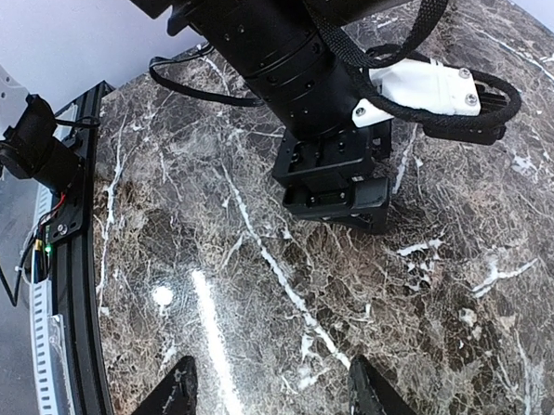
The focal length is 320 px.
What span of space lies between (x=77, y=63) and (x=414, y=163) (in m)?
0.553

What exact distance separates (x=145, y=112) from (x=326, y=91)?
335 millimetres

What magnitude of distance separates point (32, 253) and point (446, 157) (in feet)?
1.718

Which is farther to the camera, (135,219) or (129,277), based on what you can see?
(135,219)

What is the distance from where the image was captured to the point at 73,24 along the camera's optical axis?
38.5 cm

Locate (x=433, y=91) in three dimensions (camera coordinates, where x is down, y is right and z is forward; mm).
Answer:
(-63, 85, 151)

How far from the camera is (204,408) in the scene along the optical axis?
0.738 feet

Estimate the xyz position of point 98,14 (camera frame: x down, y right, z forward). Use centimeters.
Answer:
(-30.9, -28.3, 38.7)

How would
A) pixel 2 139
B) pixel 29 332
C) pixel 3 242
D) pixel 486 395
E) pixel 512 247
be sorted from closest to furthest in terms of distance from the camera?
pixel 486 395
pixel 512 247
pixel 2 139
pixel 29 332
pixel 3 242

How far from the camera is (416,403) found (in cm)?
19.0

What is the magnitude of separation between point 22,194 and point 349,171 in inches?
20.98

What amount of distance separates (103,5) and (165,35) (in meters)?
0.120

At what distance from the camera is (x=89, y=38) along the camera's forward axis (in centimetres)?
41.7

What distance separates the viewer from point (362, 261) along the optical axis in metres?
0.250

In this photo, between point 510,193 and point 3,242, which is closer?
point 510,193

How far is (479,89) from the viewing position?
152 millimetres

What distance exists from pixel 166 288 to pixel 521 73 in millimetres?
469

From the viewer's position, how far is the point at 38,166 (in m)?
0.317

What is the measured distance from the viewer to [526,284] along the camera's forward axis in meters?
0.202

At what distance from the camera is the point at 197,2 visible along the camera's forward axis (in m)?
0.122

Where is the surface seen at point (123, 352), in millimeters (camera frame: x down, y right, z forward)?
(141, -149, 263)

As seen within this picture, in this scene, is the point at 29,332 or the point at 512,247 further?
the point at 29,332

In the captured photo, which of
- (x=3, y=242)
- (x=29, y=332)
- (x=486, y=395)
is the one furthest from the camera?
(x=3, y=242)
